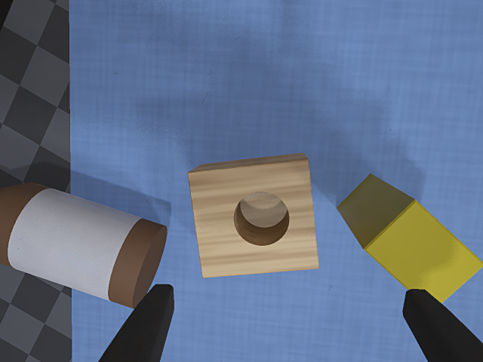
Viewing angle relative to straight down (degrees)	10
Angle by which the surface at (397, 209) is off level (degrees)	90
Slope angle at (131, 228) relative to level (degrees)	65
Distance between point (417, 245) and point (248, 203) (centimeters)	11.4
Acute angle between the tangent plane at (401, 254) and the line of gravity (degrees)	90
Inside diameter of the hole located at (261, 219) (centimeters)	3.1
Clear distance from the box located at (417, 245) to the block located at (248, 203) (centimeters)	1.7
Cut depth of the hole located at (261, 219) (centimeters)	3.9
